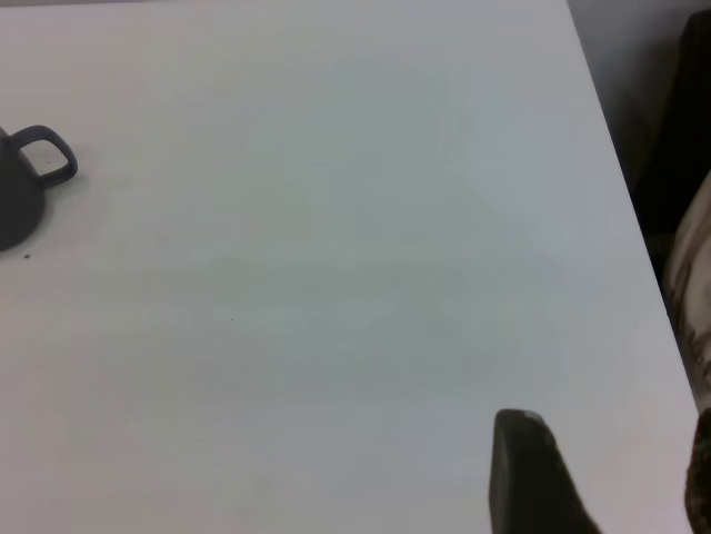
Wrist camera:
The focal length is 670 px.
Judge whether pixel (206, 294) lies more than 40 cm away from the camera.
yes

does pixel (232, 18) sit closer to the lens than the grey cup does
no

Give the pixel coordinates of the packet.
no packet in this image

